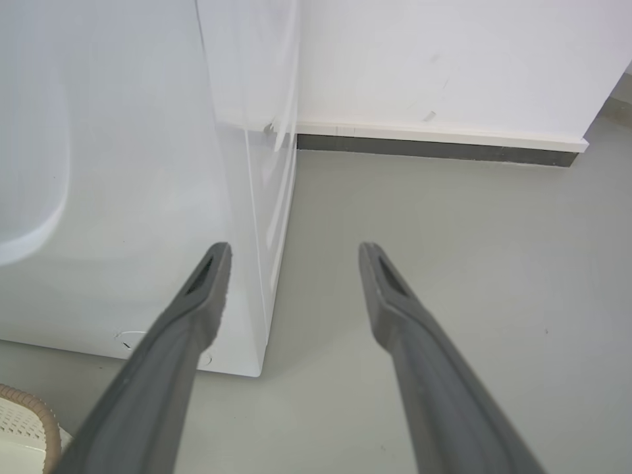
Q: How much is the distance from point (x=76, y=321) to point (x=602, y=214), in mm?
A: Best guess: 972 mm.
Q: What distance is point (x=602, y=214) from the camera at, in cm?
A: 72.4 cm from the camera.
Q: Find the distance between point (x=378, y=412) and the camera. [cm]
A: Close to 43.9 cm.
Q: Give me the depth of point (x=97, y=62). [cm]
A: I'd estimate 13.5 cm.
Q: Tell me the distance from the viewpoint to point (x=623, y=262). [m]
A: Maybe 0.638 m.
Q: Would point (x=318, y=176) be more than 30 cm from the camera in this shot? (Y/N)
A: Y
